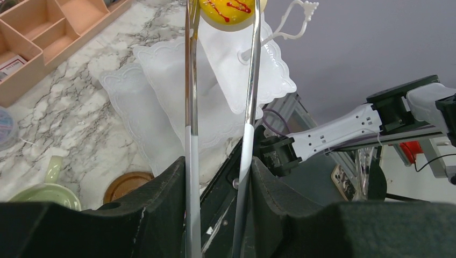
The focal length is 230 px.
The side of the gripper that the shiny metal utensil located at 252,90 is on is the right.
Counting only the direction the gripper points, the shiny metal utensil located at 252,90 is ahead of the jaw tips by one inch.
